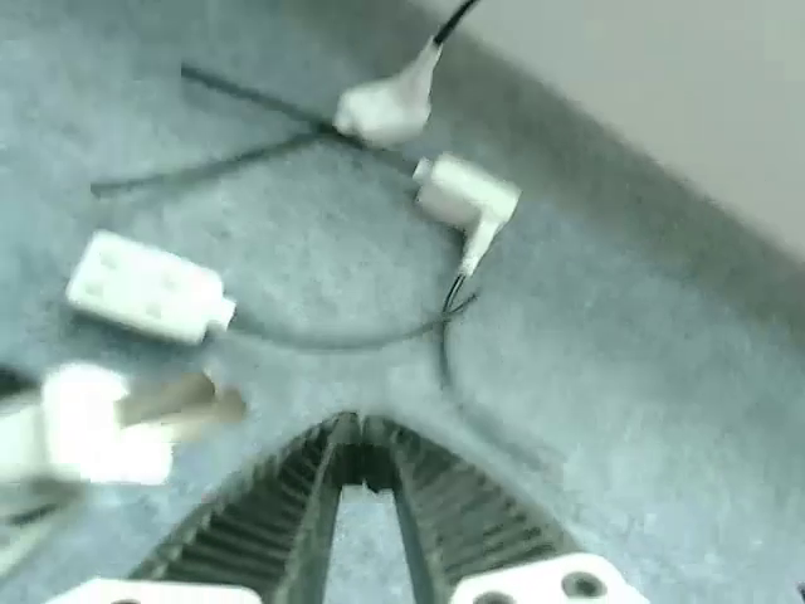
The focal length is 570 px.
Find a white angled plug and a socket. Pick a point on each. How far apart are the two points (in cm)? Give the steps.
White angled plug: at (464, 196), depth ~ 29.1 cm
Socket: at (147, 288), depth ~ 21.2 cm
Gap across the image ~ 13.4 cm
Depth gap = 29.1 - 21.2 = 7.9 cm
Total distance = sqrt(gap across the image**2 + depth gap**2) = sqrt(13.4**2 + 7.9**2) = 15.6 cm
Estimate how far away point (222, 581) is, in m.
0.07
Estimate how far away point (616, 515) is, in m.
0.26
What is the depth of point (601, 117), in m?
0.38
